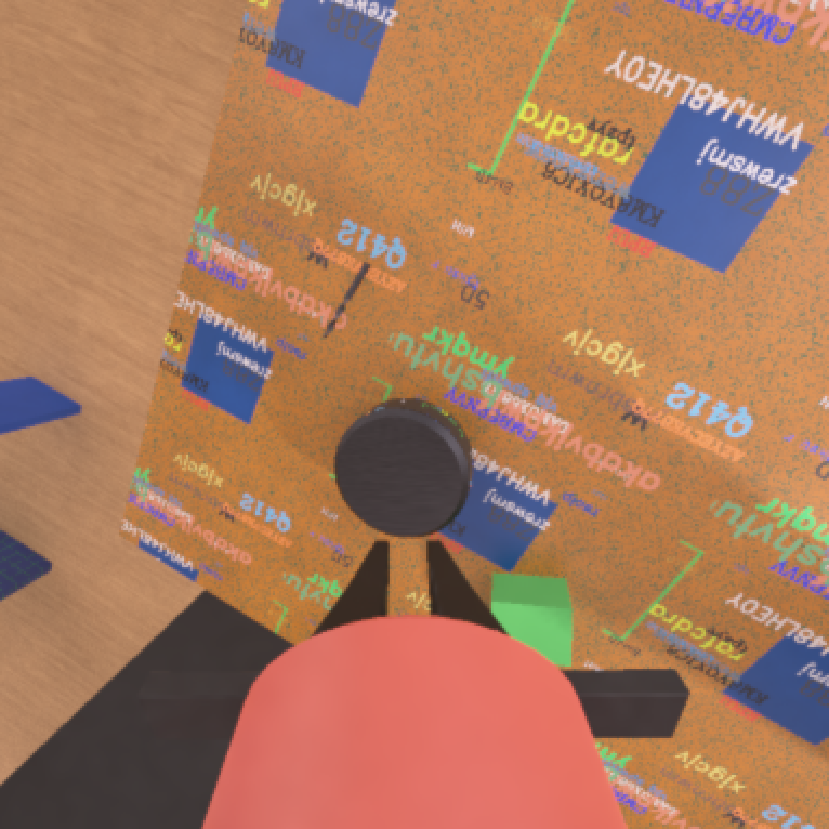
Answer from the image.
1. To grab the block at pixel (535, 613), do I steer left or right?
right
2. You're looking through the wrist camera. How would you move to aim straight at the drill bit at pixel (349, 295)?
left 3.5cm, up 6.4cm
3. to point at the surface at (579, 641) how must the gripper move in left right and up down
right 12.0cm, down 15.8cm
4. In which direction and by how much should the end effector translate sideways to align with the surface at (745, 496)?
right 19.2cm
